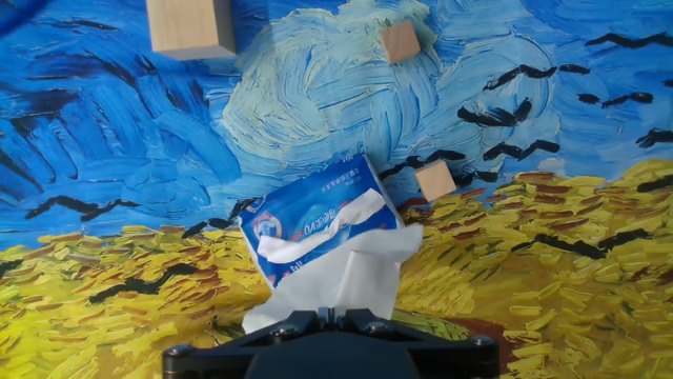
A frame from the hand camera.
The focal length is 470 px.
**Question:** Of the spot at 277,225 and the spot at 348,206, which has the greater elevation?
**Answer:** the spot at 348,206

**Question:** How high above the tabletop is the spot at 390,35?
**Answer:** 2.7 cm

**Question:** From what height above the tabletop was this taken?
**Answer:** 47.7 cm

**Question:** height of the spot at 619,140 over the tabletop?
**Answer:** 0.0 cm

